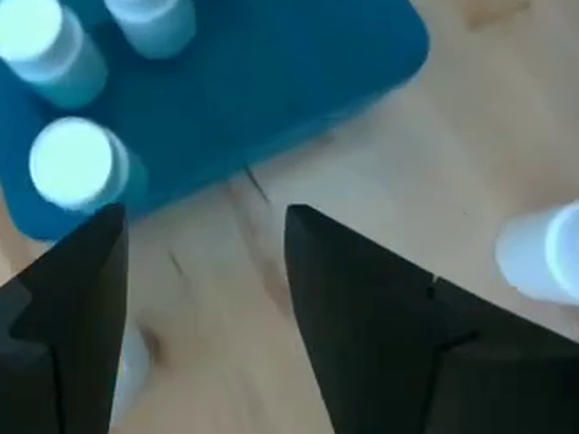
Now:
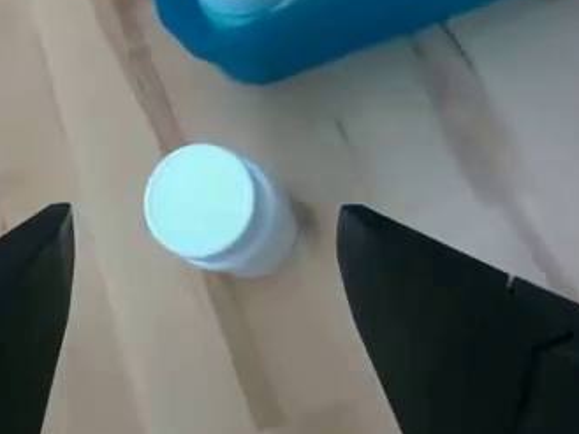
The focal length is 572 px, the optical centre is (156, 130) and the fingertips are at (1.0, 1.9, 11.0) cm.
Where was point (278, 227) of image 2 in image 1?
[135, 357]
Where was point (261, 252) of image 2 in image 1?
[125, 378]
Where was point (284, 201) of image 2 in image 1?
[136, 333]
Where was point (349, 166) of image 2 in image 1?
[184, 293]
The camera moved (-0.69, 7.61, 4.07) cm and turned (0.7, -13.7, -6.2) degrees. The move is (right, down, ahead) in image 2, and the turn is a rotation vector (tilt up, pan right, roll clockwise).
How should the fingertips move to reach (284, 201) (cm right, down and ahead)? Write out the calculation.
In image 1: (136, 333)
Lens distortion: small
Corrected for the turn = (136, 333) rotated by (-0.7, 13.7, 6.2) degrees = (251, 348)
Shift in y = 348 - 201 = 147 px
Pixels from centre = 348 - 130 = 218 px
Depth = (focal length × move down - pixels from centre × move ahead) / shift = (572 × 7.61 - 218 × 4.07) / 147 = (4352.92 - 887.26) / 147 = 3465.66 / 147 = 23.6 cm
Right of the camera = (x - centre x) × depth / focal length = (284 - 156) × 23.6 / 572 = 5.3 cm
Down from the camera = (y - centre y) × depth / focal length = (201 - 130) × 23.6 / 572 = 2.9 cm
Offset = (right, down, depth) - fingertips = (5.3, 2.9, 23.6) - (1.0, 1.9, 11.0) = (4.3, 1.0, 12.6) cm
Would the fingertips close on that exact spot? no
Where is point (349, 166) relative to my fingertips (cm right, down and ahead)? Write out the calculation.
In image 1: (184, 293)
Lens distortion: small
Corrected for the turn = (184, 293) rotated by (-0.7, 13.7, 6.2) degrees = (306, 317)
Shift in y = 317 - 166 = 151 px
Pixels from centre = 317 - 130 = 187 px
Depth = (focal length × move down - pixels from centre × move ahead) / shift = (572 × 7.61 - 187 × 4.07) / 151 = (4352.92 - 761.09) / 151 = 3591.83 / 151 = 23.8 cm
Right of the camera = (x - centre x) × depth / focal length = (349 - 156) × 23.8 / 572 = 8.0 cm
Down from the camera = (y - centre y) × depth / focal length = (166 - 130) × 23.8 / 572 = 1.5 cm
Offset = (right, down, depth) - fingertips = (8.0, 1.5, 23.8) - (1.0, 1.9, 11.0) = (7.0, -0.4, 12.8) cm
Would the fingertips close on that exact spot? no
